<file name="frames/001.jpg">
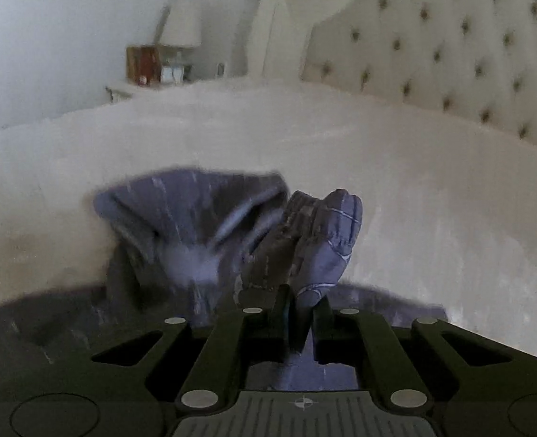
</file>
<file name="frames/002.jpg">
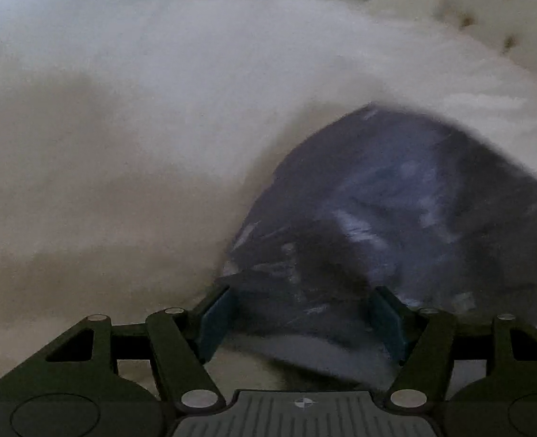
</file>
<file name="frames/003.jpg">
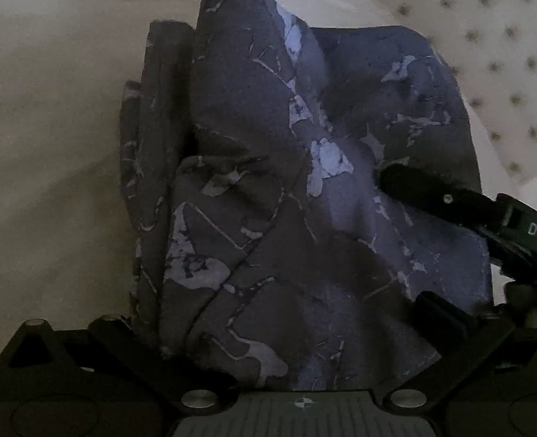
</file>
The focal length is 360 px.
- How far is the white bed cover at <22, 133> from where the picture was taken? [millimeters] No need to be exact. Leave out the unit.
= 145
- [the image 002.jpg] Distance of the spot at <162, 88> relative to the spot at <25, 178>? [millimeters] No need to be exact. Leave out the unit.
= 130
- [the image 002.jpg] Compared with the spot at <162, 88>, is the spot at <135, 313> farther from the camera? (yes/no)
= No.
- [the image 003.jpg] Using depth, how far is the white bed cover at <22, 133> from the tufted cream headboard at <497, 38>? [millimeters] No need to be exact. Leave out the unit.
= 1264
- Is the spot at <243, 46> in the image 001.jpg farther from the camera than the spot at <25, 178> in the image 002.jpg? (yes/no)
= Yes.
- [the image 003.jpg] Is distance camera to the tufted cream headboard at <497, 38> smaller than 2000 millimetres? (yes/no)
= Yes.
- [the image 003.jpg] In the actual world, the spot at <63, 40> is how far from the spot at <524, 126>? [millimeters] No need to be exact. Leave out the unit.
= 1286
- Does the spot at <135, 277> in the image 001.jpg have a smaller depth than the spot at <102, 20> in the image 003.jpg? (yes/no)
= No.
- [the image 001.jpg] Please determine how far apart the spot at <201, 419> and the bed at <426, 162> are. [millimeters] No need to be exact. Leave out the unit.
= 794
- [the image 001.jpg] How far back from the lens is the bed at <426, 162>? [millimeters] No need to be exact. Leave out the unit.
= 740
